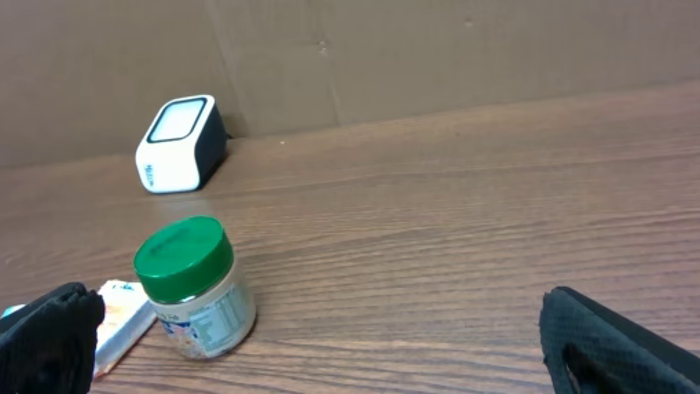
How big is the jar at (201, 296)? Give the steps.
Real size ≈ 9.9 cm
Edge pixels: (167, 228), (228, 350)
Apparent size = √((228 − 167)² + (350 − 228)²) = 136 px
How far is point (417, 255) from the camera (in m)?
0.373
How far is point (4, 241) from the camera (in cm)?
57.6
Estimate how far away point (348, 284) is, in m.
0.362
